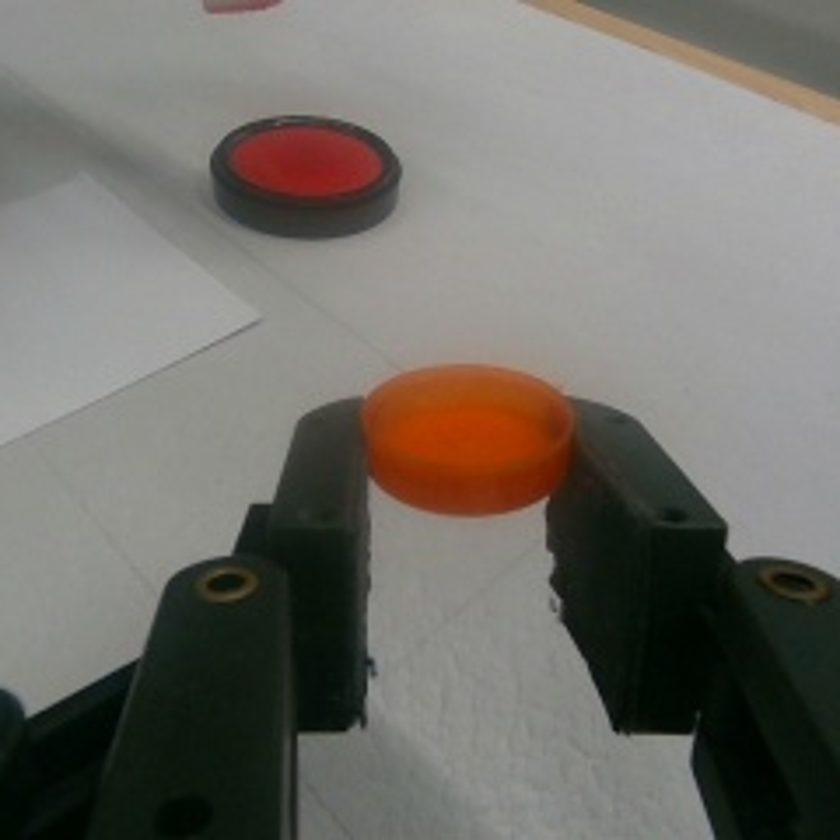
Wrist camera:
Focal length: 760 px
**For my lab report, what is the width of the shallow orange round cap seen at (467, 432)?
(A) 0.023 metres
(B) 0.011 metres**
(A) 0.023 metres

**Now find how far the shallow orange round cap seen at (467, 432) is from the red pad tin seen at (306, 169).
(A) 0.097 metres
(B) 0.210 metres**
(B) 0.210 metres

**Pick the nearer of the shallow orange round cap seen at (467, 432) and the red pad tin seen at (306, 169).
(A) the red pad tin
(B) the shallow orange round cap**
(B) the shallow orange round cap

